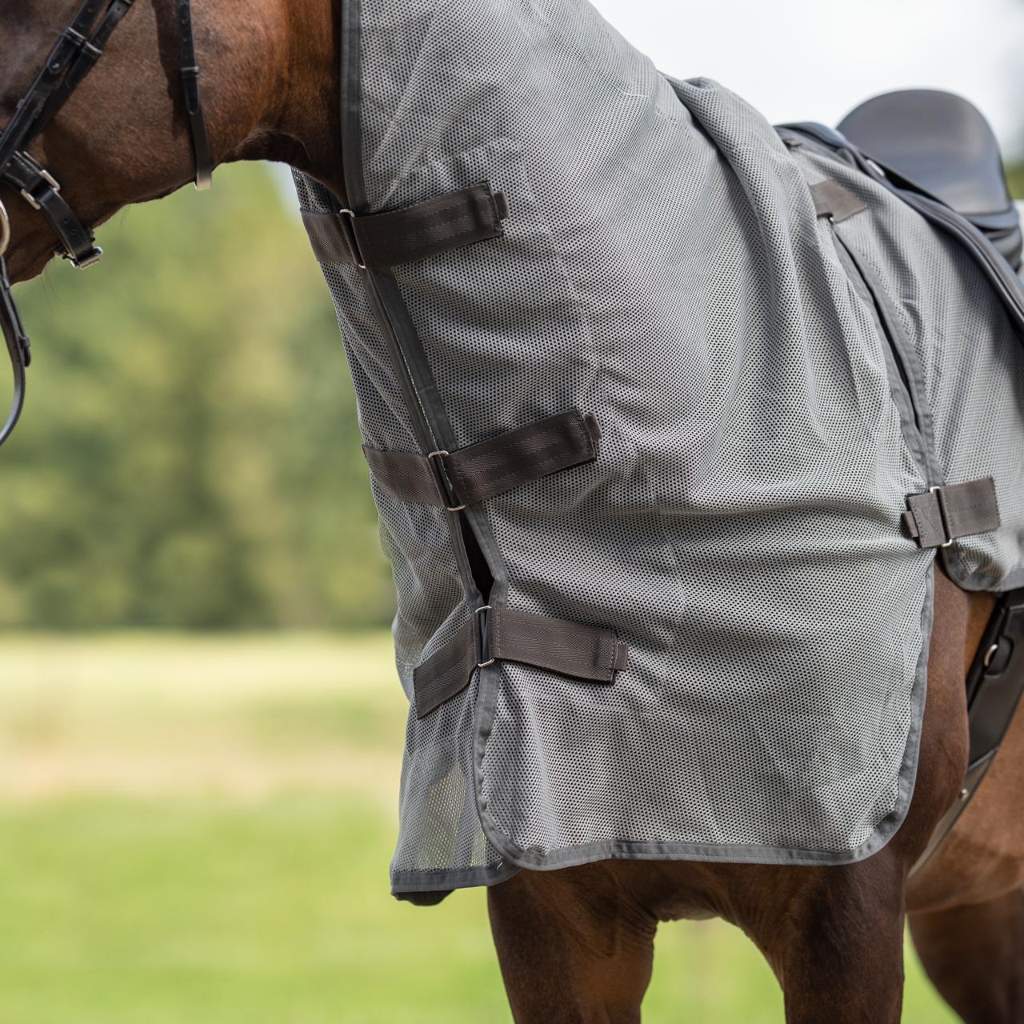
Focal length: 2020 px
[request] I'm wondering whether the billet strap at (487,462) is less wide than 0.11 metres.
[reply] yes
